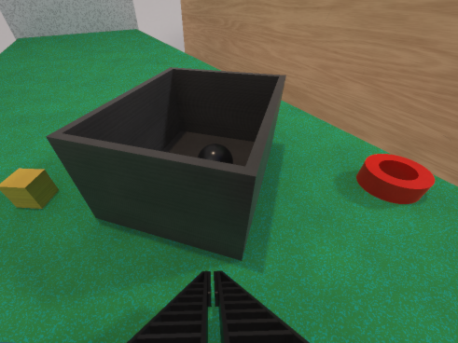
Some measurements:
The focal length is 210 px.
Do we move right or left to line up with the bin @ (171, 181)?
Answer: left
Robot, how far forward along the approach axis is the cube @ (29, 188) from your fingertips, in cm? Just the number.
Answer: 7.4
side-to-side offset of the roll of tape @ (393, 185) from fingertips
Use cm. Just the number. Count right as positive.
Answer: 16.3
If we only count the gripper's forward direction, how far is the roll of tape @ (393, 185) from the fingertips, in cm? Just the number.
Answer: 7.3
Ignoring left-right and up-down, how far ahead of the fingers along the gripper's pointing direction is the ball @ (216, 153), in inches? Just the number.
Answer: 3.4
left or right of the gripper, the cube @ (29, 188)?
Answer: left
